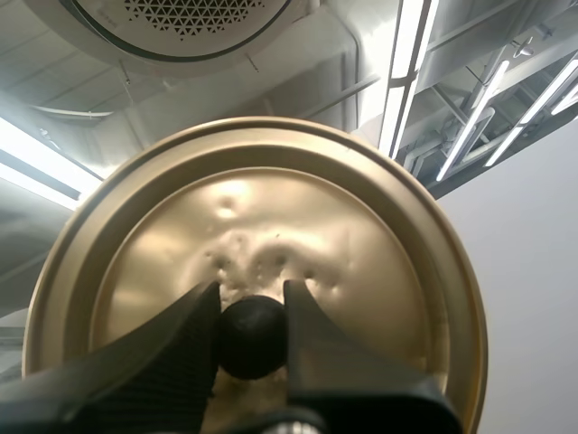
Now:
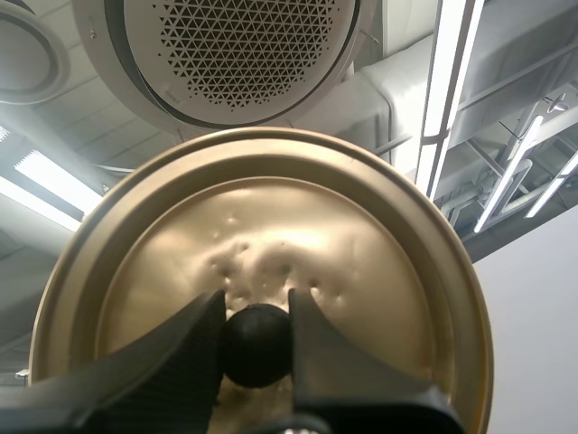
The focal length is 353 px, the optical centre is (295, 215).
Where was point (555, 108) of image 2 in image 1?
[522, 52]
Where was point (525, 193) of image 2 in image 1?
[485, 142]
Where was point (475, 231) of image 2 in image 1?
[437, 180]
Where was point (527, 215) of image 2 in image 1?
[486, 164]
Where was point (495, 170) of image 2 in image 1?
[459, 118]
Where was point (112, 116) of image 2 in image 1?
[45, 48]
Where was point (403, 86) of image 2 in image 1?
[371, 22]
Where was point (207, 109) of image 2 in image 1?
[153, 38]
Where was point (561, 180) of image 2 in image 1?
[519, 129]
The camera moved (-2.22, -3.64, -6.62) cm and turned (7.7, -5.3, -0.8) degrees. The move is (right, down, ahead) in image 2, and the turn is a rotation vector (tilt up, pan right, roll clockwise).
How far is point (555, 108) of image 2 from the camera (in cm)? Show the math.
In image 1: (522, 52)
Lens distortion: small
Without the rotation = (522, 52) rotated by (-7.7, 5.3, 0.8) degrees = (560, 101)
Shift in y = 101 − 108 = -7 px, too small to triangulate
Depth by eye ≈ 320.8 cm
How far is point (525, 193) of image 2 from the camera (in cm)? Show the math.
In image 1: (485, 142)
Lens distortion: small
Without the rotation = (485, 142) rotated by (-7.7, 5.3, 0.8) degrees = (526, 191)
Shift in y = 191 − 193 = -2 px, too small to triangulate
Depth by eye ≈ 535.1 cm
